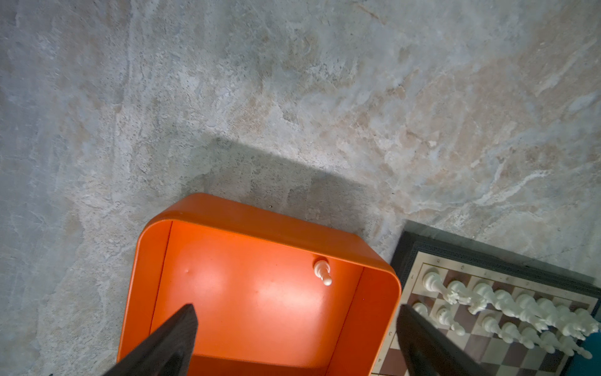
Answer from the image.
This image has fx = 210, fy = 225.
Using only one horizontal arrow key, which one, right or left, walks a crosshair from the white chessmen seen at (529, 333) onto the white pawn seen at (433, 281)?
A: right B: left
B: left
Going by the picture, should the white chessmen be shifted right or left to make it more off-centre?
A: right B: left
A: right
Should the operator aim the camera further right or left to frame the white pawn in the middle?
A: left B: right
B: right
